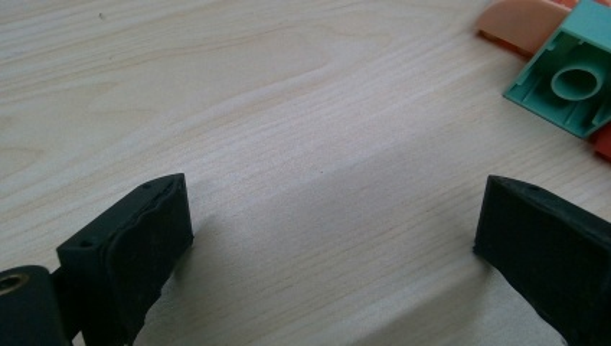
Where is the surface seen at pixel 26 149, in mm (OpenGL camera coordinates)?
(-104, 9, -115)

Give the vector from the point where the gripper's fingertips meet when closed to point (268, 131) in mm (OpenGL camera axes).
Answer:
(-23, 23, -4)

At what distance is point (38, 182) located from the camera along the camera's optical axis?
4.30 inches

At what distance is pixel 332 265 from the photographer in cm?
9.6

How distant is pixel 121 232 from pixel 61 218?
62 mm

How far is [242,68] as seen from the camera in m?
0.131

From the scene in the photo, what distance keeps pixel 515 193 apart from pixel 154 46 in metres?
0.146

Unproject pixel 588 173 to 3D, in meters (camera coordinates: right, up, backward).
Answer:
(0.099, 0.000, -0.109)

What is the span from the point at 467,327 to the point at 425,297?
13mm

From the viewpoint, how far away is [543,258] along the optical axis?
0.064 m

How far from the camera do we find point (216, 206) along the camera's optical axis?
105mm

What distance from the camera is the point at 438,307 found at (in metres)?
0.091

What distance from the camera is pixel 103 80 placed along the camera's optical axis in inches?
5.10

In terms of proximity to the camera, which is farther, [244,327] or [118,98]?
[118,98]

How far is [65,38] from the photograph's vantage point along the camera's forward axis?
0.462ft

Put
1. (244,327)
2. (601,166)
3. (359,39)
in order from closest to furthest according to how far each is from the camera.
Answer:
(244,327), (601,166), (359,39)

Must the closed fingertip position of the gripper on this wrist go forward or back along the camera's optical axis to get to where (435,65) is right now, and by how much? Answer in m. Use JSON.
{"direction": "forward", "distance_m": 0.018}

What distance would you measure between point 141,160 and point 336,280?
80 millimetres

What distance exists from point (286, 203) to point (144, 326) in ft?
0.179

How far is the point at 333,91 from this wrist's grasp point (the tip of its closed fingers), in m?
0.042

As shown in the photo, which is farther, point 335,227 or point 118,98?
point 118,98

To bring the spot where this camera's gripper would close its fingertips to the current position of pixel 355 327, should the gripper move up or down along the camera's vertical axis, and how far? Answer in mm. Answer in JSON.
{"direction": "down", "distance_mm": 37}

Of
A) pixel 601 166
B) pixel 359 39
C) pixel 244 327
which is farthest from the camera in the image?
pixel 359 39

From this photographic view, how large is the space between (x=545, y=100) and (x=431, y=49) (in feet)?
0.158

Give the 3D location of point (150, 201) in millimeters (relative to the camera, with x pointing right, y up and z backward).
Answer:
(-36, -6, -73)

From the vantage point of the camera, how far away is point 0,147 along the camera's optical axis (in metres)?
0.115

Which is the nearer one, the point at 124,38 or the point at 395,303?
the point at 395,303
